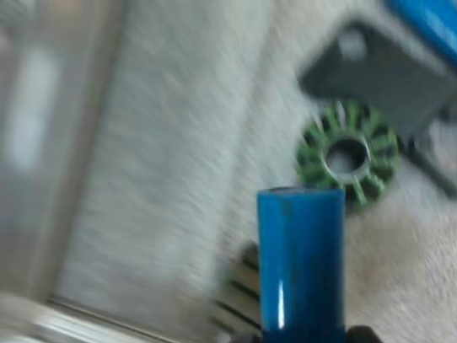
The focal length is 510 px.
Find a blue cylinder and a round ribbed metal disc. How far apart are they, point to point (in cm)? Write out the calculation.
Blue cylinder: pixel (300, 221), depth ≈ 7.8 cm
Round ribbed metal disc: pixel (349, 128), depth ≈ 18.7 cm
Gap in the image plane ≈ 3.9 cm
Depth gap = 18.7 - 7.8 = 10.9 cm
Distance = √(gap in the image plane² + depth gap²) = √(3.9² + 10.9²) = 11.6 cm
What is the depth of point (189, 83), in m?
0.23
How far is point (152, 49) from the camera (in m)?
0.23
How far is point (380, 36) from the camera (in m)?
0.21
